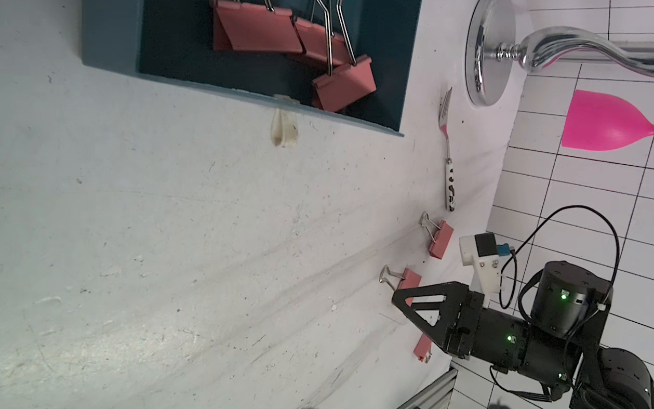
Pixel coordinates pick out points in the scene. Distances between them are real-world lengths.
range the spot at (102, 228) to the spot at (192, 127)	70 millimetres.
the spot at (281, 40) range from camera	240 millimetres.
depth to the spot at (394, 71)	274 millimetres.
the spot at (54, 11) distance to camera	181 millimetres.
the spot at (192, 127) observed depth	232 millimetres.
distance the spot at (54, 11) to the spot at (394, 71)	194 millimetres.
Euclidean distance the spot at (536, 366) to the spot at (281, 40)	355 millimetres.
